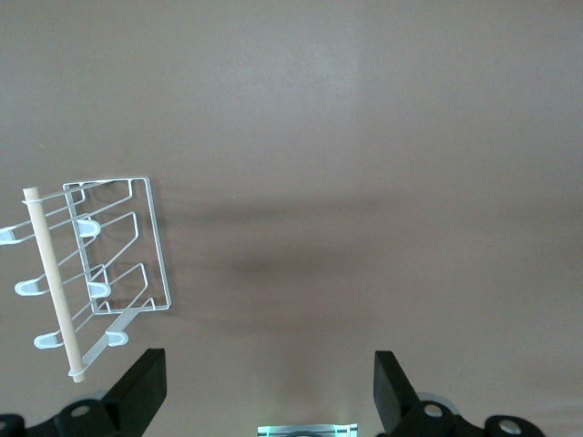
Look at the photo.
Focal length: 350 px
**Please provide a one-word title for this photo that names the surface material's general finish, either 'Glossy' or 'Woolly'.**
Glossy

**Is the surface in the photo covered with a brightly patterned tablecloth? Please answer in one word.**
No

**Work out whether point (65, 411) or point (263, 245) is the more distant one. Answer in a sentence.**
For point (65, 411) versus point (263, 245), the deeper object is point (263, 245).

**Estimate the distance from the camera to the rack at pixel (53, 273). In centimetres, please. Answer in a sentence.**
Along the camera's viewing axis, the rack at pixel (53, 273) is 40.0 cm out.

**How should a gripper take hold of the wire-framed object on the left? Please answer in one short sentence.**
It should grip the frame gently to avoid bending the thin wires.

